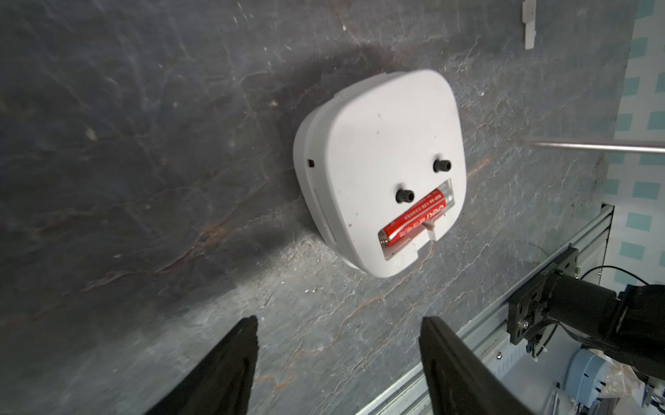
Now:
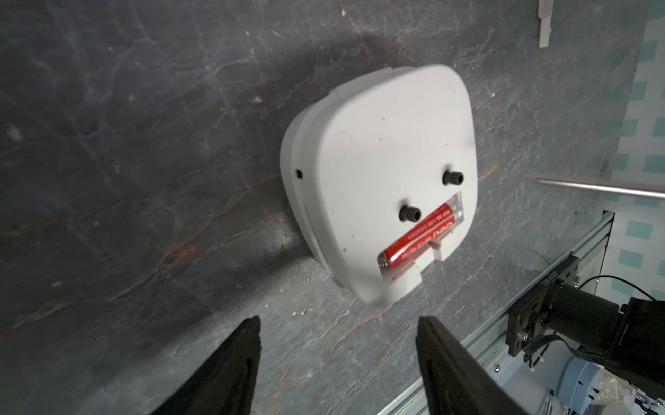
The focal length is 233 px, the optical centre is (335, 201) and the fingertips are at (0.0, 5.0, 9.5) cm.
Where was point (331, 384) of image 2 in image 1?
[340, 358]
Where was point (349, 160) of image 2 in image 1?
[352, 150]
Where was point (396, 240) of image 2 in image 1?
[394, 220]
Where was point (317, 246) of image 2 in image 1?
[326, 226]
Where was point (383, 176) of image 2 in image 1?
[381, 164]
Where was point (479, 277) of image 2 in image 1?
[477, 265]
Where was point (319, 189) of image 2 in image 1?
[328, 174]
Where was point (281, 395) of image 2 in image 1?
[295, 366]
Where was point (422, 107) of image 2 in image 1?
[413, 105]
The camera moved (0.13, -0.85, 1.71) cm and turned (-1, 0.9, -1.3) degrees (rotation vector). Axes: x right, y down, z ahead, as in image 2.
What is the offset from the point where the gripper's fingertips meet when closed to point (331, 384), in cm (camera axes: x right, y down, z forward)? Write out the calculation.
Match in image 1: (340, 358)
Lens distortion: small
Corrected for the turn = (340, 358) rotated by (1, -0.9, 1.3) degrees = (333, 352)
Shift in y = 352 - 384 = -32 px
Pixels from centre = 352 - 201 = 151 px
Depth = (focal length · move down - pixels from centre · move ahead) / shift = (233 · (-0.85) - 151 · 1.71) / (-32) = (-198.05 - 258.21) / (-32) = -456.26 / (-32) = 14.3 cm
Right of the camera ≈ -0.2 cm
Down from the camera ≈ 10.6 cm
Offset = (right, down, depth) - fingertips = (-0.2, 10.6, 14.3) - (0.0, 5.0, 9.5) = (-0.2, 5.6, 4.8) cm
Would closing now pinch that exact spot? no
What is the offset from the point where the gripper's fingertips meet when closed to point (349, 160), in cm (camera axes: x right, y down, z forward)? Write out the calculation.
Match in image 1: (352, 150)
Lens distortion: small, but non-square pixels can throw off triangulation
Depth ≈ 8.9 cm
Right of the camera = (x - centre x) · depth / focal length = (349 - 335) · 8.9 / 233 = 0.5 cm
Down from the camera = (y - centre y) · depth / focal length = (160 - 201) · 8.9 / 233 = -1.6 cm
Offset = (right, down, depth) - fingertips = (0.5, -1.6, 8.9) - (0.0, 5.0, 9.5) = (0.5, -6.6, -0.6) cm
Would closing now pinch that exact spot? no
